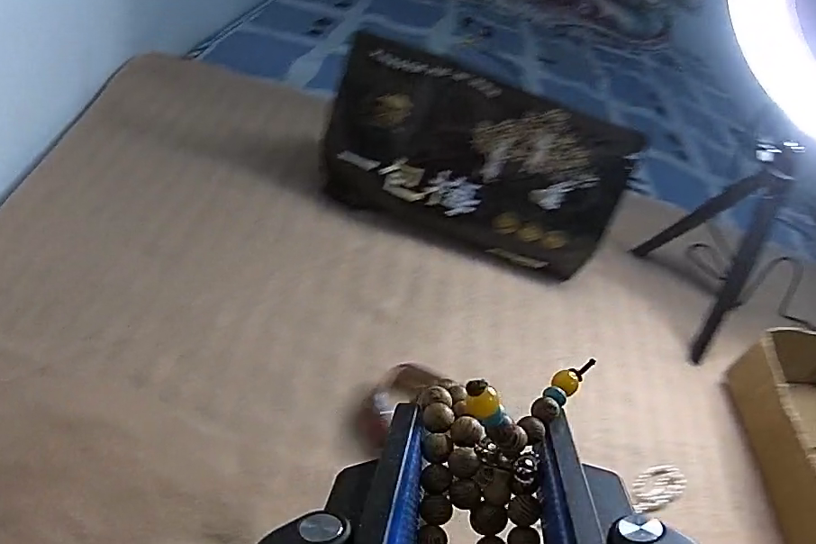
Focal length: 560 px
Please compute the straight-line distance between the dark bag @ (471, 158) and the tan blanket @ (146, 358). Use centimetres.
26.9 centimetres
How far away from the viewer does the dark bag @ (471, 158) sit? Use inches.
16.3 inches
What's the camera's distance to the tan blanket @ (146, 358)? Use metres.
0.287 metres
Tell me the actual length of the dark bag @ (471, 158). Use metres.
0.229 metres
